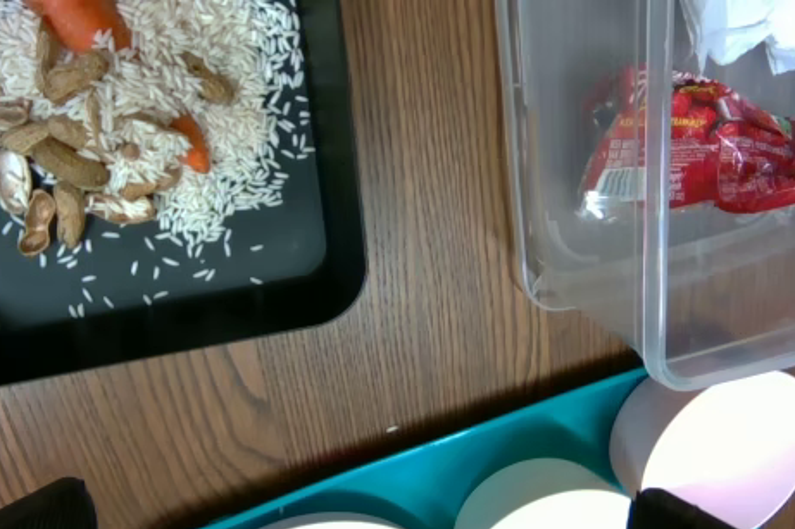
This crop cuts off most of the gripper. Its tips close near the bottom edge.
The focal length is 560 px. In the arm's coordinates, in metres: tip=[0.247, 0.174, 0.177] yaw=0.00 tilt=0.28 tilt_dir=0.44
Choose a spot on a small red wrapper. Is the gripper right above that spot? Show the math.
Small red wrapper: pixel (752, 157)
Spot straight below the gripper: (261, 258)
Offset right in the picture ≈ 0.238 m
Offset up in the picture ≈ 0.047 m
Picture right, in the arm's axes = (cos(yaw), sin(yaw)) = (cos(0.00), sin(0.00)) = (1.000, 0.000)
Picture up, in the arm's axes = (-sin(yaw), cos(yaw)) = (0.000, 1.000)
Move = offset right * picture right + offset up * picture up = 0.238 * (1.000, 0.000) + 0.047 * (0.000, 1.000) = (0.238, 0.047) m
Goal = tip + move = (0.247, 0.174) + (0.238, 0.047) = (0.485, 0.221) m
Distance to move = sqrt(0.238^2 + 0.047^2) = 0.243 m
Lined up (within 0.02 m)? 0.243 >= 0.02, so no
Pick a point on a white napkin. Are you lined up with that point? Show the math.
White napkin: pixel (718, 33)
Spot straight below the gripper: (261, 258)
Offset right in the picture ≈ 0.196 m
Offset up in the picture ≈ 0.099 m
Picture right, in the arm's axes = (cos(yaw), sin(yaw)) = (cos(0.00), sin(0.00)) = (1.000, 0.000)
Picture up, in the arm's axes = (-sin(yaw), cos(yaw)) = (0.000, 1.000)
Move = offset right * picture right + offset up * picture up = 0.196 * (1.000, 0.000) + 0.099 * (0.000, 1.000) = (0.196, 0.099) m
Goal = tip + move = (0.247, 0.174) + (0.196, 0.099) = (0.443, 0.273) m
Distance to move = sqrt(0.196^2 + 0.099^2) = 0.220 m
Lined up (within 0.02 m)? 0.220 >= 0.02, so no
